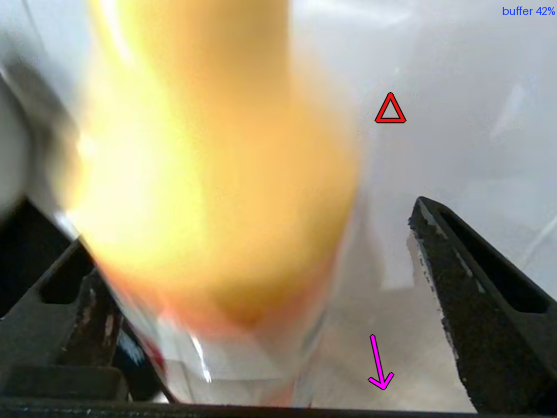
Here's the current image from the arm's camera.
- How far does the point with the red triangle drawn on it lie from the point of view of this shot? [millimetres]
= 159
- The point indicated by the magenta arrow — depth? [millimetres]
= 212
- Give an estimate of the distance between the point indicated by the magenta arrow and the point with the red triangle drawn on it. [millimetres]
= 151
